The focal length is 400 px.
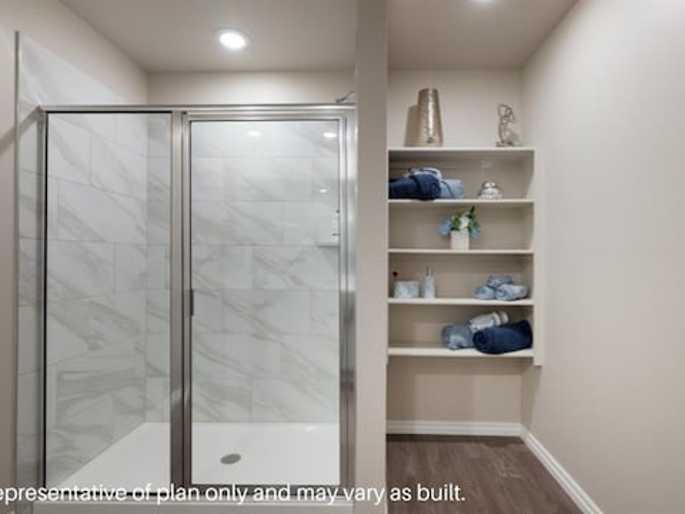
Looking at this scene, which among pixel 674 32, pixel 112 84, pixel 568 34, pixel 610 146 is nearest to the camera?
pixel 674 32

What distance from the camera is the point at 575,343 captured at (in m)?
1.94

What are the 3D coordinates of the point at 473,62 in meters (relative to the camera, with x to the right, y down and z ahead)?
(0.86, -1.27, 2.58)

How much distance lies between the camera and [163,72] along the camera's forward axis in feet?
9.32

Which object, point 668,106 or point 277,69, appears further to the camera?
point 277,69

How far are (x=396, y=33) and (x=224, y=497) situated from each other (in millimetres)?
2560

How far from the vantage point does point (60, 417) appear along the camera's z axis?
209 cm

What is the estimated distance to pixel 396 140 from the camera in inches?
108

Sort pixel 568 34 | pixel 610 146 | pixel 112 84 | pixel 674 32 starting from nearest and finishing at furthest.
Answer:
pixel 674 32 < pixel 610 146 < pixel 568 34 < pixel 112 84

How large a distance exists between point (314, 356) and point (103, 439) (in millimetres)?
1243

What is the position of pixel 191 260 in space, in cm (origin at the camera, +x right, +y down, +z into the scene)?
(-77, 2, 211)

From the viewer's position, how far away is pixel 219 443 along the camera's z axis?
231cm

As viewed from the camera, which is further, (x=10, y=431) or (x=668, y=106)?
(x=10, y=431)

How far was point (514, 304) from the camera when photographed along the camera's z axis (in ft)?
7.98

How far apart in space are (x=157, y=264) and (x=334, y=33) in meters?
1.62

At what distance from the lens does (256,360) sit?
2.53m

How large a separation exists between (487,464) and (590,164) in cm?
173

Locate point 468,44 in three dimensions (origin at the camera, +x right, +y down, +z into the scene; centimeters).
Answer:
(76, -127, 236)

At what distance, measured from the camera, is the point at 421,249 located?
267 cm

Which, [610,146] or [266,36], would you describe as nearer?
[610,146]

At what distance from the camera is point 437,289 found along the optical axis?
107 inches

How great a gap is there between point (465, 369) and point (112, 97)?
280 cm

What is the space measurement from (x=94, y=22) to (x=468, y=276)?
264 cm
